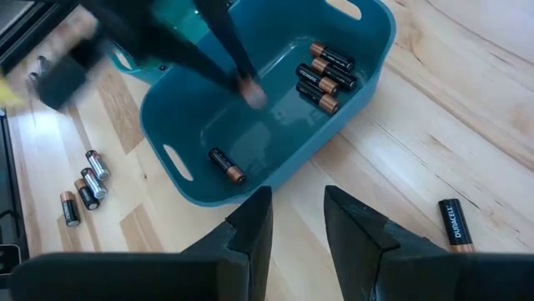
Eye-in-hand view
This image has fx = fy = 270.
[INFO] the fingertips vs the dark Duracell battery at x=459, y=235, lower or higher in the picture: Higher.
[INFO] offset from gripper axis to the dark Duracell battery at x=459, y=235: Right: 12.1 cm and down: 6.4 cm.
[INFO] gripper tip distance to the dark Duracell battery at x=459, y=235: 15.0 cm.
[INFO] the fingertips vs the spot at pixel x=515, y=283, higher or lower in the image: Higher.
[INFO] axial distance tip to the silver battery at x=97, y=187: 20.3 cm.
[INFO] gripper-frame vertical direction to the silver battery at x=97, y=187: Down.
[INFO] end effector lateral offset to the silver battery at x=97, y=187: Left: 22.7 cm.
